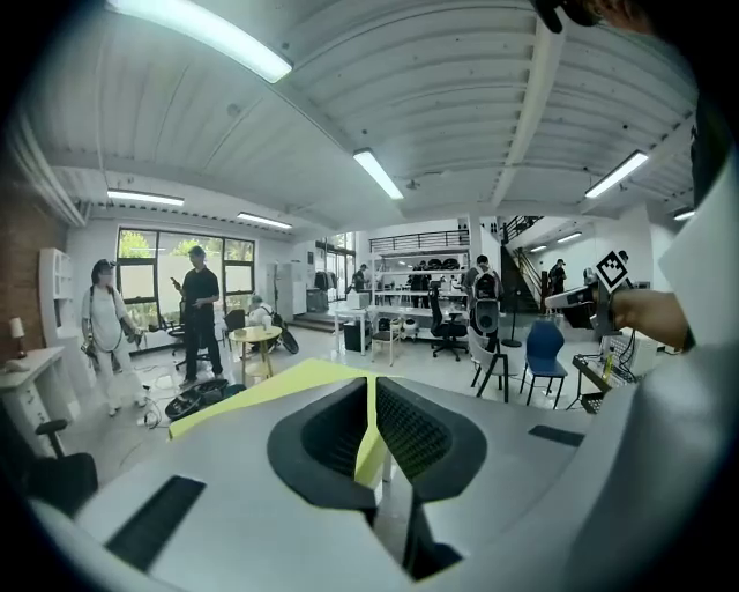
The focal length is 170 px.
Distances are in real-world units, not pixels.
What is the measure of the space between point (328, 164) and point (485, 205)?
14.505ft

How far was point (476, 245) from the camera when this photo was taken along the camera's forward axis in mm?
4453

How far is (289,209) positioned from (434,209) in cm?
437.0

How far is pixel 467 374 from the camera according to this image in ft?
10.022

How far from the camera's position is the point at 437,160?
280.6 centimetres

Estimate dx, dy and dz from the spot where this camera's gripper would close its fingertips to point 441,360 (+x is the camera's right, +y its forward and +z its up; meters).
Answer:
(1.519, 3.651, -1.511)

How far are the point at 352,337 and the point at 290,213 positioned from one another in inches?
153.36

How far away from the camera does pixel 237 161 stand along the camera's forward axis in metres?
2.288

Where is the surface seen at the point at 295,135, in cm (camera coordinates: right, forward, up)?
(-120.6, 203.4, 236.0)

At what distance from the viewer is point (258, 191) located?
349.4 cm

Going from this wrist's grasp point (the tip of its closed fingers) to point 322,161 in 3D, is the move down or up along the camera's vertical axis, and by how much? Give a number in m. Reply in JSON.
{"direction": "up", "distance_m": 2.461}

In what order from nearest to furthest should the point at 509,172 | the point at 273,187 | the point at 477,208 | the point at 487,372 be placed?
the point at 487,372 < the point at 509,172 < the point at 273,187 < the point at 477,208

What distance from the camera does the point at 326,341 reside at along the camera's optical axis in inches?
204.09

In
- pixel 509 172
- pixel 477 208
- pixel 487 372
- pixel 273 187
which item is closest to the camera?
pixel 487 372

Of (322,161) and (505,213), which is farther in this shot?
(505,213)

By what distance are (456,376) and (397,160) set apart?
4.235 meters

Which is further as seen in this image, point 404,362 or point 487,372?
point 404,362

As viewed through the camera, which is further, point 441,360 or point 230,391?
point 441,360

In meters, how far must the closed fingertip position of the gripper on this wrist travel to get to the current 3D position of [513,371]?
2.531

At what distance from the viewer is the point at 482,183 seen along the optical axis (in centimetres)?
347.3

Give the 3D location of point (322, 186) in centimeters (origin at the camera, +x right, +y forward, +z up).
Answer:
(-121.7, 371.6, 246.1)

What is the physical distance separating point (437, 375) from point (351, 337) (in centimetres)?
223.2

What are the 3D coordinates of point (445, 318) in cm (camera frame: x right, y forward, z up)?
(179.5, 432.2, -68.6)

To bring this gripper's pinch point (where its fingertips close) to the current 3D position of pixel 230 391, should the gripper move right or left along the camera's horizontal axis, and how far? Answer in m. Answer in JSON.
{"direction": "left", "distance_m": 2.035}

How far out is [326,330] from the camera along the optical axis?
632.3 centimetres

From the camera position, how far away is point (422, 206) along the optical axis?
510.5 centimetres

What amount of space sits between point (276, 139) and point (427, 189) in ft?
11.424
